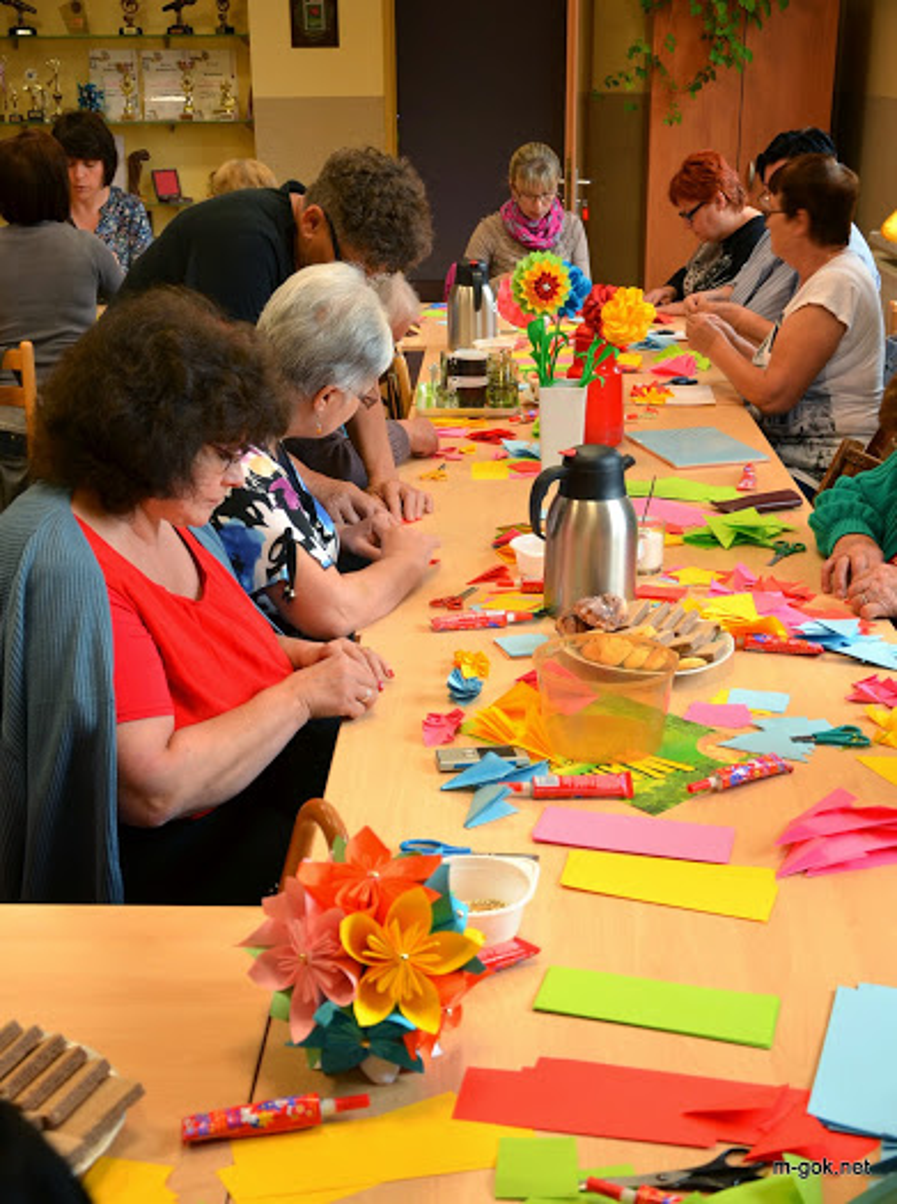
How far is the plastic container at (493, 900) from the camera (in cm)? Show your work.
Edge pixels: (488, 854), (488, 947)
Physical span across the line of sight ~ 9.3 cm
Apparent span = 947 - 854 = 93 px
Focal length ~ 1370 px
Depth = focal length * physical span / apparent span = 1370 * 9.3 / 93 = 137.0 cm
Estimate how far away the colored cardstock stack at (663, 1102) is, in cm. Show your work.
Edge pixels: (459, 1089), (873, 1140)
Physical span across the line of sight ~ 34.0 cm
Apparent span = sqrt((873 - 459)**2 + (1140 - 1089)**2) = 417 px
Depth = focal length * physical span / apparent span = 1370 * 34.0 / 417 = 111.7 cm
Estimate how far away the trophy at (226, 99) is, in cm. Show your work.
Edge pixels: (226, 78), (226, 120)
Physical span across the line of sight ~ 22.2 cm
Apparent span = 120 - 78 = 42 px
Depth = focal length * physical span / apparent span = 1370 * 22.2 / 42 = 724.1 cm
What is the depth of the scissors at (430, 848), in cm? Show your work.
Edge pixels: (399, 844), (471, 852)
Physical span across the line of sight ~ 7.8 cm
Apparent span = sqrt((471 - 399)**2 + (852 - 844)**2) = 72 px
Depth = focal length * physical span / apparent span = 1370 * 7.8 / 72 = 148.4 cm
